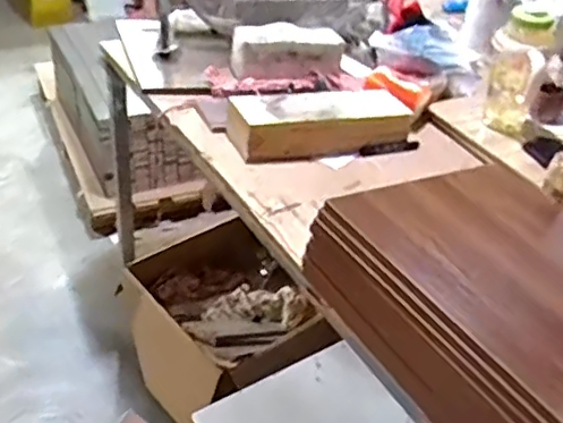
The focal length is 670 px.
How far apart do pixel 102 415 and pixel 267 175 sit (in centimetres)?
95.8

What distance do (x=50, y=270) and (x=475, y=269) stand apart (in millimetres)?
1795

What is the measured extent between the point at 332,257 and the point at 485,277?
192 mm

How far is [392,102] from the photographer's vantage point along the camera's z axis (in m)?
1.414

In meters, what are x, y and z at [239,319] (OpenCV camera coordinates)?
(-0.123, 0.315, 1.979)

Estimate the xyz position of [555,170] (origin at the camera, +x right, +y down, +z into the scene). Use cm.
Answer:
(40.5, -6.0, 99.9)

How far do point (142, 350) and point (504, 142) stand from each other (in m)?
1.081

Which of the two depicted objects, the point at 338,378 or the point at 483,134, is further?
the point at 338,378

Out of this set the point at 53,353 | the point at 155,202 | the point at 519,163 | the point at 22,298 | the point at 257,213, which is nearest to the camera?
the point at 257,213

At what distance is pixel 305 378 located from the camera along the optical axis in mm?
1656

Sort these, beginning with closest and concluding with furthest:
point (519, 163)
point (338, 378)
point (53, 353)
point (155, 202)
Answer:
point (519, 163) → point (338, 378) → point (53, 353) → point (155, 202)

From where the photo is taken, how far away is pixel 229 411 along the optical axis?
1528 mm

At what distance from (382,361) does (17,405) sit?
4.316ft

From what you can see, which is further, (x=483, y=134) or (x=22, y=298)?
(x=22, y=298)

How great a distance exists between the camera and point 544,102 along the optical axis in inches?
56.73

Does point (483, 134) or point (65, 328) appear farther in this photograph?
point (65, 328)

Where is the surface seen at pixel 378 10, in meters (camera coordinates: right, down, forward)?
(0.247, -0.508, 1.696)

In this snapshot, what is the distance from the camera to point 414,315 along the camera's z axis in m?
0.757

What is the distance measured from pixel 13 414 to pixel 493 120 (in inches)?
55.48

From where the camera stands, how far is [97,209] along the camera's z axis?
243.8 centimetres

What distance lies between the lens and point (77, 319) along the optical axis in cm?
207.8

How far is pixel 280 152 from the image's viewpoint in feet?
4.082

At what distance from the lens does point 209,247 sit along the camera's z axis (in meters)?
2.124
